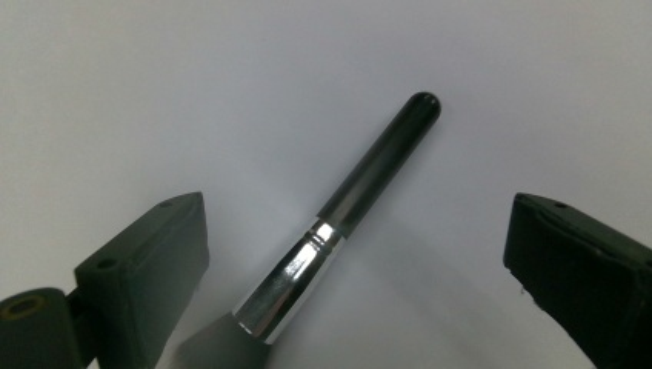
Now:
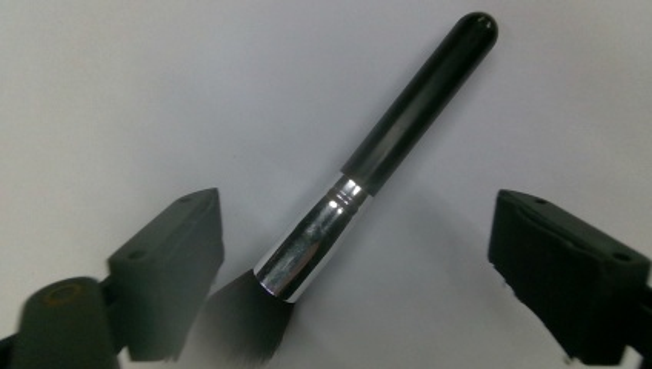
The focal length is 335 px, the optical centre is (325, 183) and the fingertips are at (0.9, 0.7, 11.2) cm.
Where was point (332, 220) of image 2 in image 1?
[308, 260]
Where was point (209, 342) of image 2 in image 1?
out of view
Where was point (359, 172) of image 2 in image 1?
[332, 217]
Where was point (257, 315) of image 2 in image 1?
[236, 356]
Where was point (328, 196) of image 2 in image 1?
[305, 237]
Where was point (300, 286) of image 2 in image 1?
[276, 328]
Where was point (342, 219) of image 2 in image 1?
[317, 259]
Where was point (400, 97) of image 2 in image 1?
[366, 155]
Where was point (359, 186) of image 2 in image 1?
[332, 229]
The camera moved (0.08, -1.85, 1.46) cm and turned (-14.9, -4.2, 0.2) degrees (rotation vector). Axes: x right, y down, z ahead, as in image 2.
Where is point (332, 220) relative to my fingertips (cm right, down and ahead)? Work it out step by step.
Match in image 1: (308, 260)
Lens distortion: small
Without the rotation = (308, 260) rotated by (14.9, 4.2, -0.2) degrees = (333, 172)
Disparity in y = 172 - 220 = -48 px
Pixels from centre = 172 - 183 = -11 px
Depth = (focal length · move down - pixels from centre · move ahead) / disparity = (335 · (-1.85) - (-11) · 1.46) / (-48) = (-619.75 - (-16.06)) / (-48) = -603.69 / (-48) = 12.6 cm
Right of the camera = (x - centre x) · depth / focal length = (332 - 325) · 12.6 / 335 = 0.3 cm
Down from the camera = (y - centre y) · depth / focal length = (220 - 183) · 12.6 / 335 = 1.4 cm
From the fingertips = (right, down, depth) - fingertips = (0.3, 1.4, 12.6) - (0.9, 0.7, 11.2) = (-0.6, 0.7, 1.4) cm
Between the fingers? maybe
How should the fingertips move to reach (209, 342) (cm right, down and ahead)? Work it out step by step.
Match in image 1: out of view, so can't triangulate
Depth by eye ≈ 10.6 cm
Right of the camera = (x - centre x) · depth / focal length = (209 - 325) · 10.6 / 335 = -3.7 cm
Down from the camera = (y - centre y) · depth / focal length = (342 - 183) · 10.6 / 335 = 5.0 cm
From the fingertips = (right, down, depth) - fingertips = (-3.7, 5.0, 10.6) - (0.9, 0.7, 11.2) = (-4.6, 4.3, -0.6) cm
Between the fingers? no
